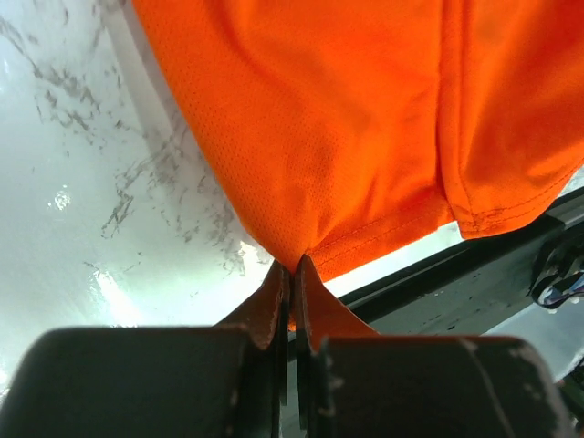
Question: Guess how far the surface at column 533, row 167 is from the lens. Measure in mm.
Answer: Maybe 179 millimeters.

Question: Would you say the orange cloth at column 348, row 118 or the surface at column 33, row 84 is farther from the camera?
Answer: That's the orange cloth at column 348, row 118.

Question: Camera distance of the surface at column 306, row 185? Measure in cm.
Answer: Estimated at 14.0 centimeters.

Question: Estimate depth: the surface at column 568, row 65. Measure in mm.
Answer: It's 171 millimeters away.

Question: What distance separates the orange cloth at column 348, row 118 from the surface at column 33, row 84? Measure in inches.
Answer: Close to 4.0 inches.

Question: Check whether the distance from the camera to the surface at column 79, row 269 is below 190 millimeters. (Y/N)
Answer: Y

